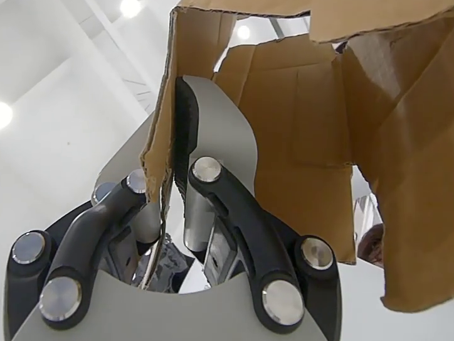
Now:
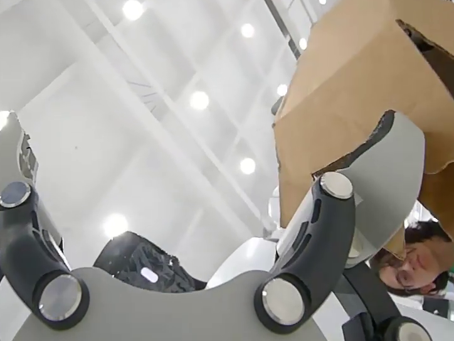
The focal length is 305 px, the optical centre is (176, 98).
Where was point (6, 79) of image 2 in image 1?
[0, 71]
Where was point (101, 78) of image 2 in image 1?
[96, 73]
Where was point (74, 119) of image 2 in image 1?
[67, 114]
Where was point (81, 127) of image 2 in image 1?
[75, 121]
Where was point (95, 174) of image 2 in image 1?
[87, 170]
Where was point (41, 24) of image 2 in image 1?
[37, 17]
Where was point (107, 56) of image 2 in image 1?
[103, 51]
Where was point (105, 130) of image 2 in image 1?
[98, 125]
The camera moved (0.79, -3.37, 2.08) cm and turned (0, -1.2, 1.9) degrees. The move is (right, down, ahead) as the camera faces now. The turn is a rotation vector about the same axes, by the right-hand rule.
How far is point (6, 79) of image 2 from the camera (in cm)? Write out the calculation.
Match in image 1: (0, 71)
Lens distortion: small
With the camera's turn undone = (0, 71) rotated by (0, 1.2, -1.9) degrees = (8, 77)
Disparity in x = 8 − 6 = 2 px, too small to triangulate
Estimated depth ≈ 421.4 cm
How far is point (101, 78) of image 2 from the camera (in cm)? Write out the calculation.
Match in image 1: (96, 73)
Lens distortion: small
With the camera's turn undone = (96, 73) rotated by (0, 1.2, -1.9) degrees = (102, 76)
Disparity in y = 76 − 78 = -2 px, too small to triangulate
Estimated depth ≈ 463.8 cm
